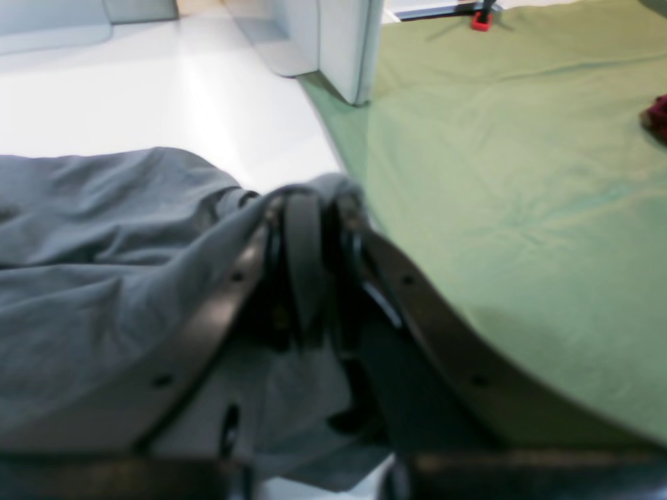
Question: What's the range from the camera to pixel (x=63, y=124)?
Answer: ~43.8 cm.

Question: Depth comparison between pixel (x=427, y=290) and pixel (x=71, y=104): which is farther?
Answer: Pixel (x=71, y=104).

Question: How far is pixel (x=489, y=110) from where the picture was taken?
Answer: ~51.7 cm.

Question: For the log: distance between pixel (x=427, y=290) and pixel (x=71, y=104)?
Answer: ~54.8 cm.

Question: Is pixel (x=222, y=332) nearer than 10 cm to the camera or not?
Answer: Yes.

Question: checking depth order, pixel (x=294, y=151) or pixel (x=483, y=104) nearer the camera?
Answer: Pixel (x=294, y=151).

Question: Roughly how far is pixel (x=222, y=332) from pixel (x=294, y=151) in the actual scene?
Answer: ~39.2 cm.

